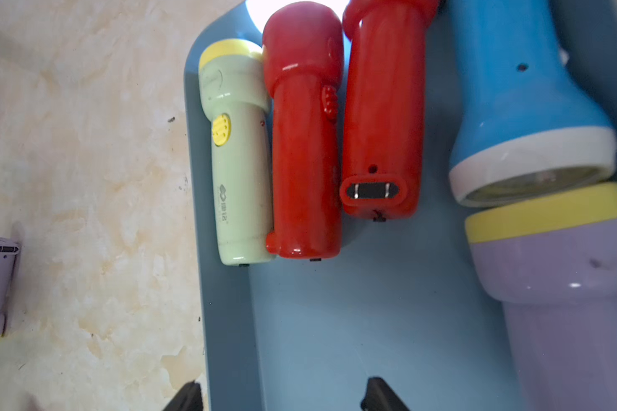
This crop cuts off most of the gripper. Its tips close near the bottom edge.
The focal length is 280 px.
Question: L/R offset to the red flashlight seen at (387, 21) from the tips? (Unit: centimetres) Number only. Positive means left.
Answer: -4.7

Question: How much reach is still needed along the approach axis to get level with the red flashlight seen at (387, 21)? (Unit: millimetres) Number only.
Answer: 98

